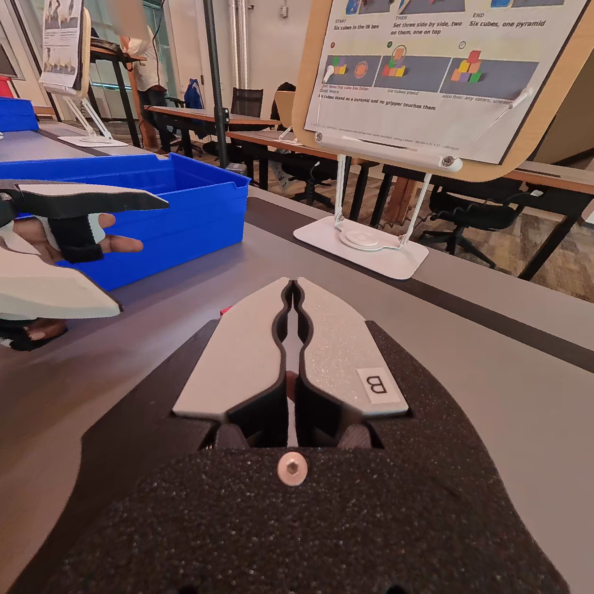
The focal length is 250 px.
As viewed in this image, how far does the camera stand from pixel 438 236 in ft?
6.455

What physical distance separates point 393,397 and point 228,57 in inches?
261.50

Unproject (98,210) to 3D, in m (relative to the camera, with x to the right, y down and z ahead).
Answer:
(-0.154, -0.067, 0.194)

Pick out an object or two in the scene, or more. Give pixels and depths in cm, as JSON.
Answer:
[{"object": "blue bin", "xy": [180, 208], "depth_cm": 30.8}]

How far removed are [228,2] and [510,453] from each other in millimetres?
6796

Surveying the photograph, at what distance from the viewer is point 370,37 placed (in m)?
0.332

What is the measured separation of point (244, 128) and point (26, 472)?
276.8 cm

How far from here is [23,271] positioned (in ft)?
0.340

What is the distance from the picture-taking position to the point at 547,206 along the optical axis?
1182mm

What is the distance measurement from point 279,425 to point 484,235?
316.2cm

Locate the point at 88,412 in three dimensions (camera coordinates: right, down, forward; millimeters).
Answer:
(-157, 87, 188)

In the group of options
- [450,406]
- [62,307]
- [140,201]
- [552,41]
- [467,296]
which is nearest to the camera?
[450,406]

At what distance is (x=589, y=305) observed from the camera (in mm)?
378

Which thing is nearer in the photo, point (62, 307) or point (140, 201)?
point (62, 307)

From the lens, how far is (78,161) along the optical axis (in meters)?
0.367

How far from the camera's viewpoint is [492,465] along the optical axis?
0.178ft

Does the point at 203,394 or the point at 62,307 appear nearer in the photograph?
the point at 203,394

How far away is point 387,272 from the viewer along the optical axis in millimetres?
394
